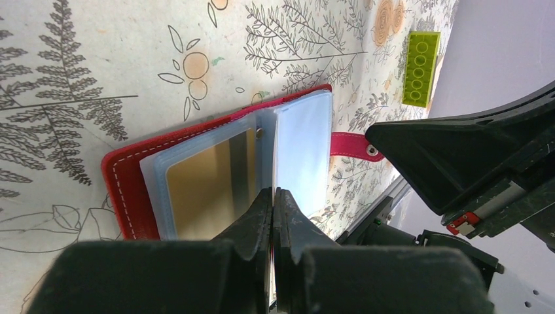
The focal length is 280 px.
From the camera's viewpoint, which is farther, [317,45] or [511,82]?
[511,82]

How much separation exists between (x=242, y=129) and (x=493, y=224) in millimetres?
156

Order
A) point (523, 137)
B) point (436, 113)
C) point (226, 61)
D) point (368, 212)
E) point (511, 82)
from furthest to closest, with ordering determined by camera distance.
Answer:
point (436, 113)
point (511, 82)
point (368, 212)
point (523, 137)
point (226, 61)

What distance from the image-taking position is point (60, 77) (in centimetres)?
8.2

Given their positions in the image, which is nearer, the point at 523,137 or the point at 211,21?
the point at 211,21

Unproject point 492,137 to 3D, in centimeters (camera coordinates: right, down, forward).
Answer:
(12.3, -1.3, 16.1)

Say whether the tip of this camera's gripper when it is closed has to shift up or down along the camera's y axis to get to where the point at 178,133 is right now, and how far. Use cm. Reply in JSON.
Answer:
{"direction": "up", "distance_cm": 3.0}

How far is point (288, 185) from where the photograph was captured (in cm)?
18.6

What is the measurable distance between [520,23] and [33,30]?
2.185 feet

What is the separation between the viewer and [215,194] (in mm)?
137

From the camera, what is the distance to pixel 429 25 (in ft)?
1.279

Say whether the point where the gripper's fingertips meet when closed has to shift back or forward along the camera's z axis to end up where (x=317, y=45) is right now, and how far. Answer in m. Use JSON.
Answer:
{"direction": "forward", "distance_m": 0.034}

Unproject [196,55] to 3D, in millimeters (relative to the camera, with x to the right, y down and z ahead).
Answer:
(-34, -43, 115)

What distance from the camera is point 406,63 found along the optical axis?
35.4 centimetres

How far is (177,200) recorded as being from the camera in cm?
11.8

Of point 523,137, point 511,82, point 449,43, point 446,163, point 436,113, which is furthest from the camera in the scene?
point 436,113

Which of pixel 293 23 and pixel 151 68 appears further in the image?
pixel 293 23

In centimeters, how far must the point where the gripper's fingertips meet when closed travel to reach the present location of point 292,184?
4.1

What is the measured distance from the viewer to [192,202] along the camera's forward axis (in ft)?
0.411

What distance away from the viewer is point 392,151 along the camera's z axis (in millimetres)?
206

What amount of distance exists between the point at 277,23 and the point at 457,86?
0.555m

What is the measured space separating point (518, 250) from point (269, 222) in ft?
2.302

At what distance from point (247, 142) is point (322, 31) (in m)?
0.094

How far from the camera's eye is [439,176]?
18.6 cm

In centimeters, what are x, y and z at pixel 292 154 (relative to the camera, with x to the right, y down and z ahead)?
(0.8, -0.4, 17.8)

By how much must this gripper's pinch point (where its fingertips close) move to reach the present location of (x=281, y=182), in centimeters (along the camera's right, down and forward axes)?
(0.4, -0.4, 2.9)

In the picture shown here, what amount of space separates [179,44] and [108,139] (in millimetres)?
44
